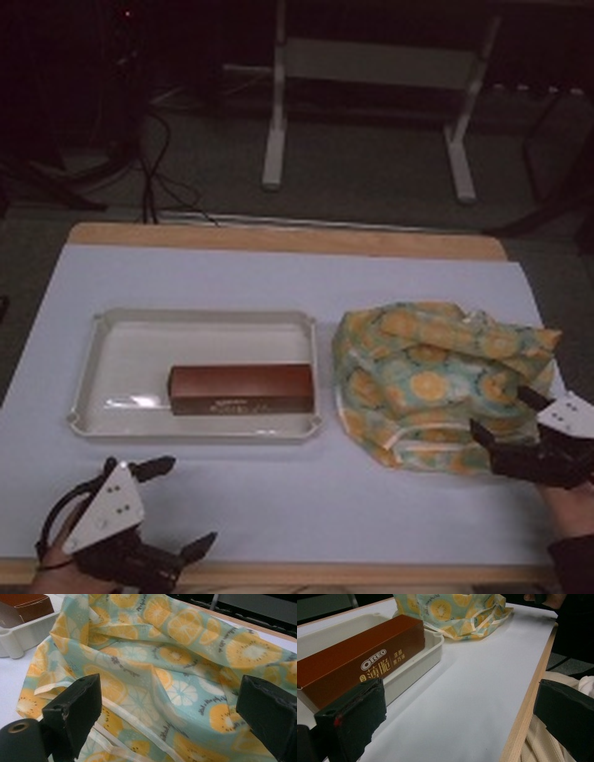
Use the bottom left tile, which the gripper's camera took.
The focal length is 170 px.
How far away from the viewer does the cloth seen at (174, 664) sit? Answer: It's roughly 24.1cm from the lens.
Can you estimate how far pixel (105, 719) is from the cloth seen at (174, 664)? Answer: ~12.6cm
How far is pixel (169, 629) from me, looking through this camera? Answer: Depth: 23.0cm.
distance from pixel (229, 671) to pixel (134, 665)? Answer: That's roughly 11.3cm.
Say how far pixel (74, 595) is from pixel (169, 629). Answer: I get 12.2cm.
